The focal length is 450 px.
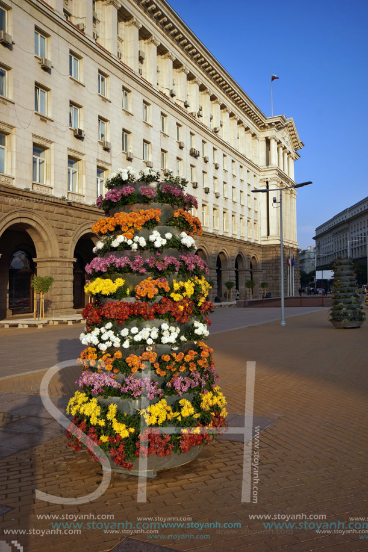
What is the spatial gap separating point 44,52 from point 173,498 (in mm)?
25929

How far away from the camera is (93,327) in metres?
5.08

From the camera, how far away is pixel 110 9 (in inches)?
1169

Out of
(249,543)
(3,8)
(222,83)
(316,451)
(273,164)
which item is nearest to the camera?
(249,543)

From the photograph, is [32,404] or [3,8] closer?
[32,404]

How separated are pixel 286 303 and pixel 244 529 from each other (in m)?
45.4

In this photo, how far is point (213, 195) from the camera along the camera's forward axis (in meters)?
46.1

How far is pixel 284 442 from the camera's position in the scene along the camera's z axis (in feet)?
18.7

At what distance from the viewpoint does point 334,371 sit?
10.4 meters

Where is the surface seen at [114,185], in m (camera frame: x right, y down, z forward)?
(-0.86, -1.11, 5.52)

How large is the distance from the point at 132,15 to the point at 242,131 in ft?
85.8

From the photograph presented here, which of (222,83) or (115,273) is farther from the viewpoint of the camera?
(222,83)

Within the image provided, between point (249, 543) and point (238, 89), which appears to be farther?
point (238, 89)

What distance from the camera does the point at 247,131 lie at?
5812 centimetres

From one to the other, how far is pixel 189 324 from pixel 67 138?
2293 centimetres

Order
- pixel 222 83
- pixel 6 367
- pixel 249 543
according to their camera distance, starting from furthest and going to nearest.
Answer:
pixel 222 83, pixel 6 367, pixel 249 543

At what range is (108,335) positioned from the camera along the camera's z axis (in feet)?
15.7

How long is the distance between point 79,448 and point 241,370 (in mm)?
5997

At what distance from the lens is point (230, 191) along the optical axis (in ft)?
166

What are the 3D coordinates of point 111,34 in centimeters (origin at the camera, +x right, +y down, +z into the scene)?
(-481, -1607, 2983)

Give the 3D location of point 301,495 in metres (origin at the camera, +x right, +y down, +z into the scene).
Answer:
(1.11, 2.07, 4.23)

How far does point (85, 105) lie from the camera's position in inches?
1065

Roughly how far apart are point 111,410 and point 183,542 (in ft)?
4.83
